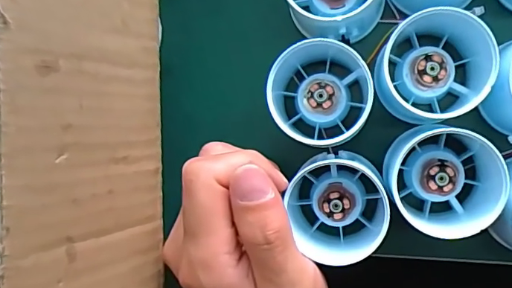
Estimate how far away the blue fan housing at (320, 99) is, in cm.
23.5
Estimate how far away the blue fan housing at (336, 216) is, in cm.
23.7
